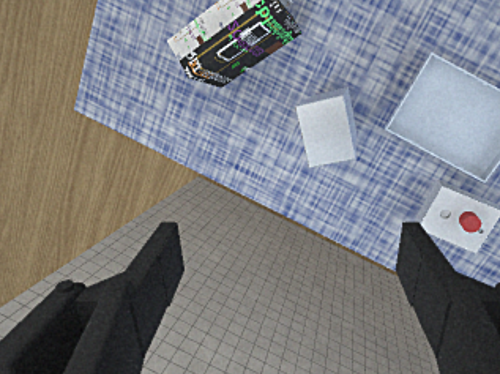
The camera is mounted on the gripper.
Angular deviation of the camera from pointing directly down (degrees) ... 24
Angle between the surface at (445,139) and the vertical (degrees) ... 90
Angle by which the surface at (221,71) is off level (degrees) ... 79
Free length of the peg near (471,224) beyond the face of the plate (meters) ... 0.016
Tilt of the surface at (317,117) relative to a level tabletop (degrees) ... 0
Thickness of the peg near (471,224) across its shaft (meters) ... 0.021
